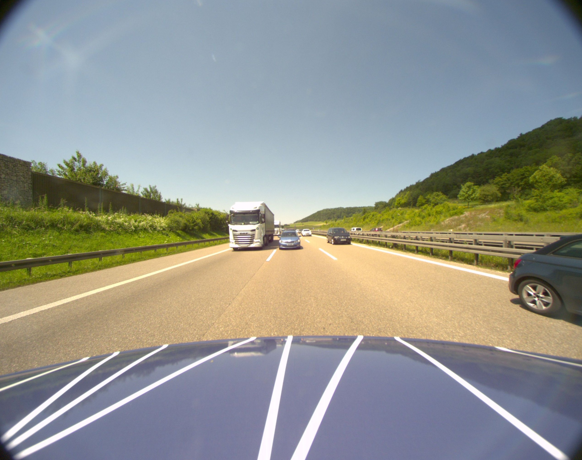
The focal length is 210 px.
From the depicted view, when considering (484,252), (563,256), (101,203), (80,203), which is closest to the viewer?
(563,256)

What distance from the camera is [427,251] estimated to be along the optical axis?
11.9 meters

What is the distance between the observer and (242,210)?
1577cm

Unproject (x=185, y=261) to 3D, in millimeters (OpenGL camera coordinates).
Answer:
(-5970, -1793, -11763)

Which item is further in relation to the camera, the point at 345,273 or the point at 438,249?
the point at 438,249

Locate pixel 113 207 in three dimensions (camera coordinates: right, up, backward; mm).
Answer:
(-16365, 2066, -19114)

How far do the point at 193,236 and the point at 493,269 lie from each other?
27.3 m

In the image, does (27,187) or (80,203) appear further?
(80,203)

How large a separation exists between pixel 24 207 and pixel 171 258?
28.0 ft

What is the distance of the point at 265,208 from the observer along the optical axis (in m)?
18.7

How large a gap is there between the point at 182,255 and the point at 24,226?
749cm

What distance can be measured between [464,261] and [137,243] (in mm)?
21003

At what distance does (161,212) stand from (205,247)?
1139 centimetres

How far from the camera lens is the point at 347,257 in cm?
1167

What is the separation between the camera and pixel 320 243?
22479mm

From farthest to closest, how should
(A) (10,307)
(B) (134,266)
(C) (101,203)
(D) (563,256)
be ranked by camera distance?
1. (C) (101,203)
2. (B) (134,266)
3. (A) (10,307)
4. (D) (563,256)

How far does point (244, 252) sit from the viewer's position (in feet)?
51.7

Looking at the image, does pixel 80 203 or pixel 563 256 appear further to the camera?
pixel 80 203

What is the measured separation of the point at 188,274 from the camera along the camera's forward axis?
27.1ft

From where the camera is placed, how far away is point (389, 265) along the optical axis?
355 inches

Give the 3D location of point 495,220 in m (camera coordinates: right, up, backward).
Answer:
(32.38, 1.45, -33.02)

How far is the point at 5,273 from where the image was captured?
6.30 metres

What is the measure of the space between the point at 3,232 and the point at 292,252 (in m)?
14.8
